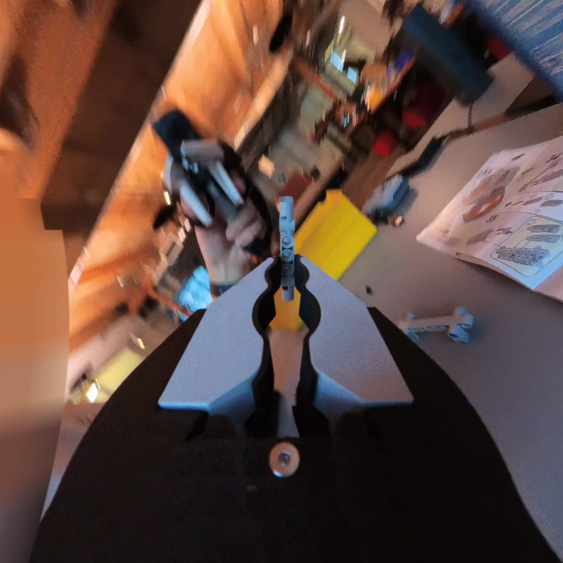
In this photo, of the point at 80,553 and the point at 484,158, the more distant one is the point at 484,158.
Measured from the camera, the point at 128,161 is 3313 mm away.
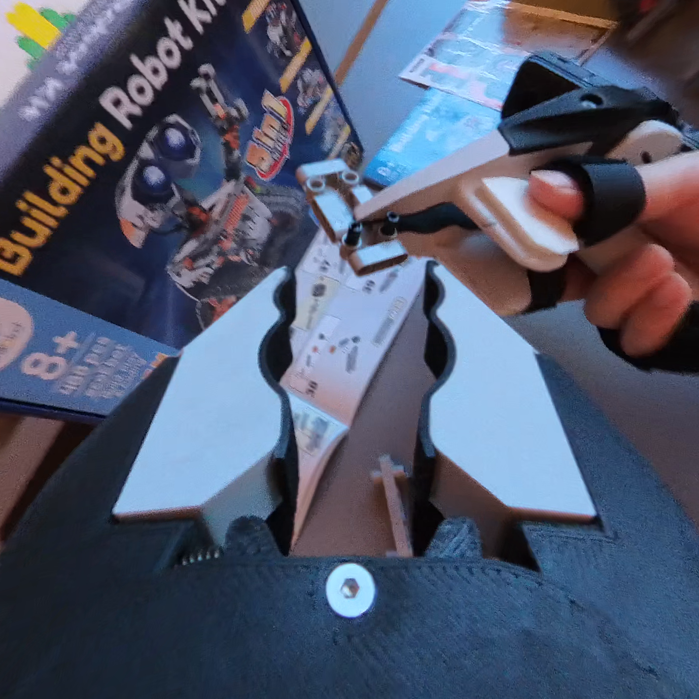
In this photo, of the point at 476,39 and the point at 105,28, the more distant one is the point at 476,39.
Measured from the camera, the point at 137,482 is 71 mm away.
